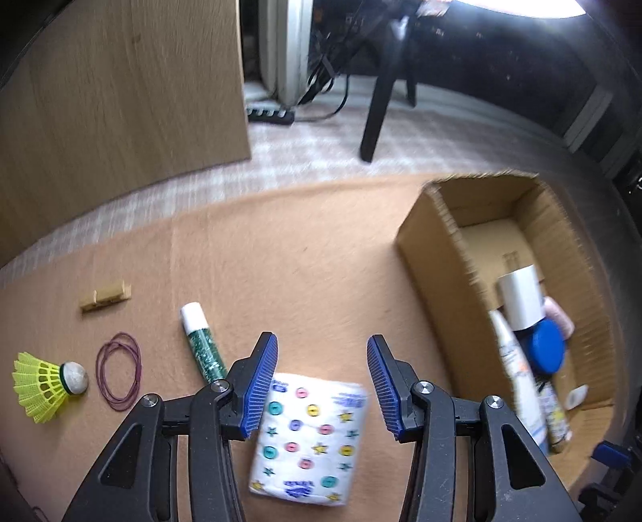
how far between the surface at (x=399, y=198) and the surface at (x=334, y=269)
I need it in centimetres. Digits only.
9.4
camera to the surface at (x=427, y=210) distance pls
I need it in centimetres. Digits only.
13.2
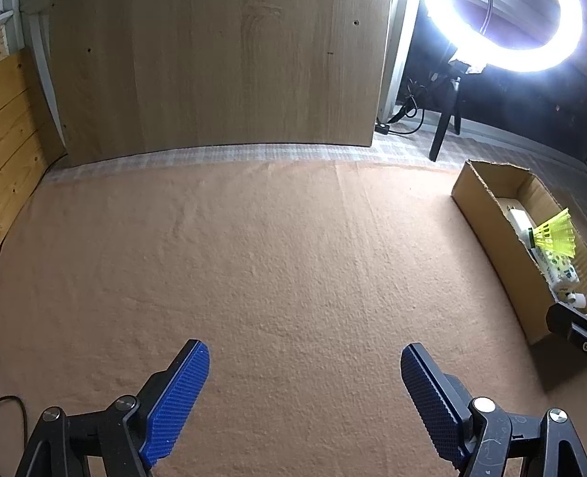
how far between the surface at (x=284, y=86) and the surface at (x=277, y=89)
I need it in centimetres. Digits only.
1.0
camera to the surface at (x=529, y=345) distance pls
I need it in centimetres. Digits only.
22.8
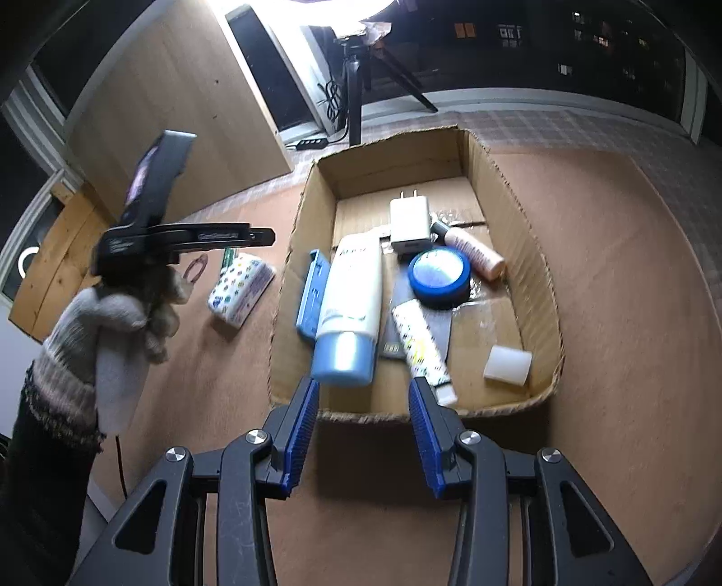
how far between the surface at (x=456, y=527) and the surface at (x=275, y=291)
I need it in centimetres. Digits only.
27.0
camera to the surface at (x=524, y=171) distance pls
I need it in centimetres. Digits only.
25.4
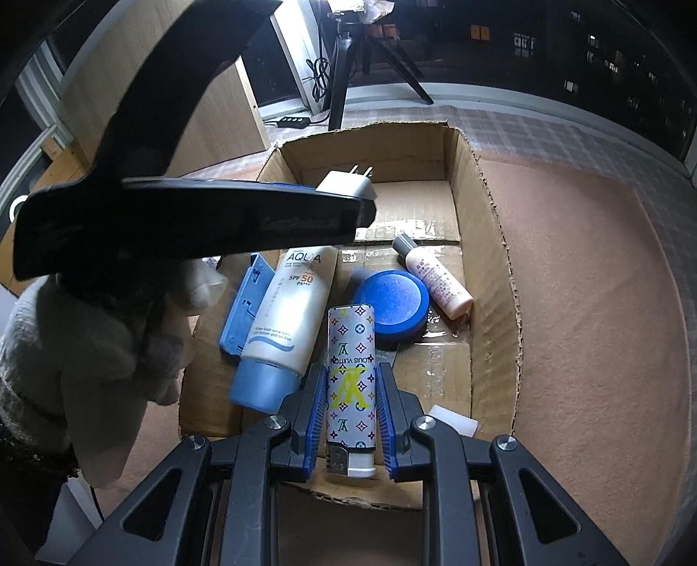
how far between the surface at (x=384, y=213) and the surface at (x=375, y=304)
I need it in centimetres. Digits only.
9.7
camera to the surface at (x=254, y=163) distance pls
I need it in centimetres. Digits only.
34.2
